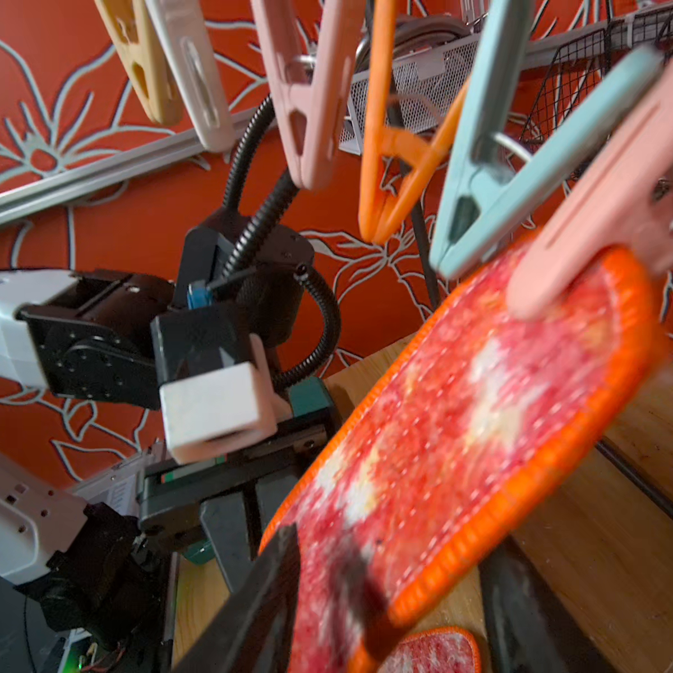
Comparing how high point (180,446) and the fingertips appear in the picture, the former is higher.
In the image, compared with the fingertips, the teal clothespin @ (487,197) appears higher.
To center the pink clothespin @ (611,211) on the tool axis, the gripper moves 2 inches right and 3 inches up.
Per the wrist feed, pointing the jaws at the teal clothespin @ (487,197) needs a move up.
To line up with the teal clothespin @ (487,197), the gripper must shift right.
